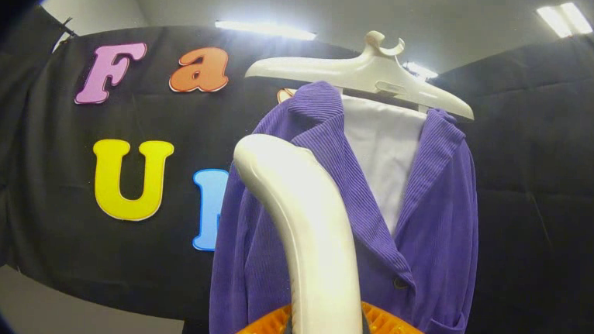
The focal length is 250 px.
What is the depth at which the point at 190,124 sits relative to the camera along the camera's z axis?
85.6 centimetres

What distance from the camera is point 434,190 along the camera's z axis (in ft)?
0.987

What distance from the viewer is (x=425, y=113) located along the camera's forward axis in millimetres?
353

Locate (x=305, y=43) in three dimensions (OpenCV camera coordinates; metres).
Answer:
(0.023, -0.675, 1.071)

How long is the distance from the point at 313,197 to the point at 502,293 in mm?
807

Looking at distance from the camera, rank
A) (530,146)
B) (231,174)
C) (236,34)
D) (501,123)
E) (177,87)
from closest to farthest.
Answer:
(231,174), (530,146), (501,123), (177,87), (236,34)

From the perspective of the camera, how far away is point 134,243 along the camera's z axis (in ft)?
2.365

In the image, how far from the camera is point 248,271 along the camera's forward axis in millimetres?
261

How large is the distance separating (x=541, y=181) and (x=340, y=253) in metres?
0.751

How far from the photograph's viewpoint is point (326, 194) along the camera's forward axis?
0.123 meters

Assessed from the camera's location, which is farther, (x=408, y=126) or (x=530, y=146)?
(x=530, y=146)

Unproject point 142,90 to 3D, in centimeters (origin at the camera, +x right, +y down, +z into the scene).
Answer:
(-59.6, -35.2, 80.3)

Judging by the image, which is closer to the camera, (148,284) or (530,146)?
(530,146)

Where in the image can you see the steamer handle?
(312, 255)

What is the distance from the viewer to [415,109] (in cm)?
35.6

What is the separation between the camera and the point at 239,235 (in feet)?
0.897

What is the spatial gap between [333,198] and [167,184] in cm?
82.7

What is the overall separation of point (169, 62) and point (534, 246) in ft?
4.726
